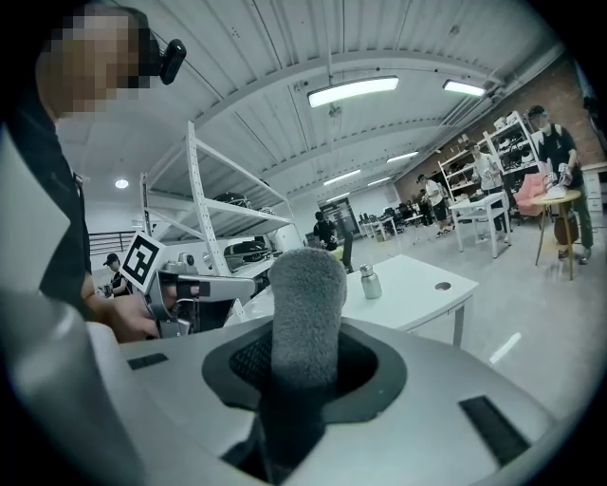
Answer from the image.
Depth reading at the container at [371, 282]?
[1] 0.53m
[2] 0.37m
[1]
Depth ordering question: the cloth at [306, 319] in front of point [371, 209] relative to the camera?
[1] No
[2] Yes
[2]
Depth estimate for point [233, 164], please.
[1] 1.00m
[2] 0.56m
[1]
